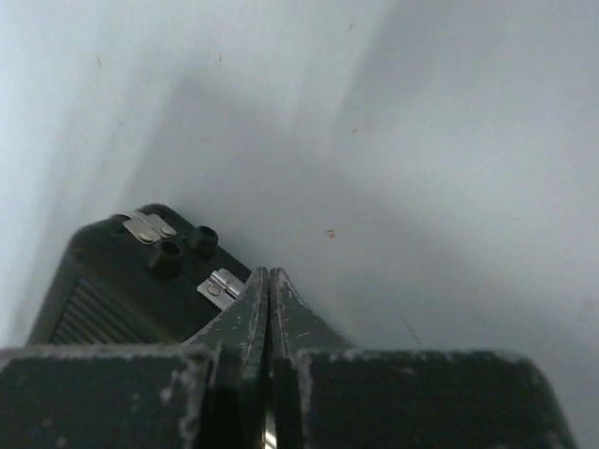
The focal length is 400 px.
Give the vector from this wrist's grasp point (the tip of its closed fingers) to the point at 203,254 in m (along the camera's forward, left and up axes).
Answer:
(0.033, 0.032, 0.004)

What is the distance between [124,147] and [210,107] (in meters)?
0.053

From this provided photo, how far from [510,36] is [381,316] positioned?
0.395 feet

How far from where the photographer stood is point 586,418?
0.173 metres

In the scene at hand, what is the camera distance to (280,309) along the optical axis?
3.86 inches

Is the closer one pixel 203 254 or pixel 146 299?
pixel 146 299

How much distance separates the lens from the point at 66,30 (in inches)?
7.55

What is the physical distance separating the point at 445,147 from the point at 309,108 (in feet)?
0.186

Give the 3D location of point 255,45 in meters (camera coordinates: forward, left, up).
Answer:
(0.169, 0.019, 0.076)

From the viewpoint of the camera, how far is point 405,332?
0.605 feet

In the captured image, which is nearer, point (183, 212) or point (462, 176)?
point (462, 176)

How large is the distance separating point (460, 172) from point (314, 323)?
101 mm

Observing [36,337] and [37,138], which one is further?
[37,138]

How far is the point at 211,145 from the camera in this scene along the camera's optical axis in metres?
0.187

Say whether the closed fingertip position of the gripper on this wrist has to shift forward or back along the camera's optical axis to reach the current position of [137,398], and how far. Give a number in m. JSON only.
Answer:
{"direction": "back", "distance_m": 0.119}

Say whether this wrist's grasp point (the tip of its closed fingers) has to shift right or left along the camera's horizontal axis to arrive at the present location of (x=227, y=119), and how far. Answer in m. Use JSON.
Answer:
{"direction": "left", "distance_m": 0.021}

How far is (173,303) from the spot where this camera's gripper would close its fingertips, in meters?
0.040

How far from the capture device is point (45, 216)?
0.227m

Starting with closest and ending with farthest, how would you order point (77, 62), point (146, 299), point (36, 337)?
point (146, 299) < point (36, 337) < point (77, 62)

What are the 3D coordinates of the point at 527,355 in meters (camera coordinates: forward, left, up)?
(0.173, -0.094, -0.054)

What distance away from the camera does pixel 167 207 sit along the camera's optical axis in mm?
196

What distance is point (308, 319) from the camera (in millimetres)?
92

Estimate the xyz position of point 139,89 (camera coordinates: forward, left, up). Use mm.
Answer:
(189, 77, 66)

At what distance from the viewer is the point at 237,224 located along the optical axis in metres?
0.194

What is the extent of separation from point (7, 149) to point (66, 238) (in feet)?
0.207

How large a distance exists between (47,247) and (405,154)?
211mm

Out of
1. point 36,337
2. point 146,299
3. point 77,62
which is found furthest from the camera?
point 77,62
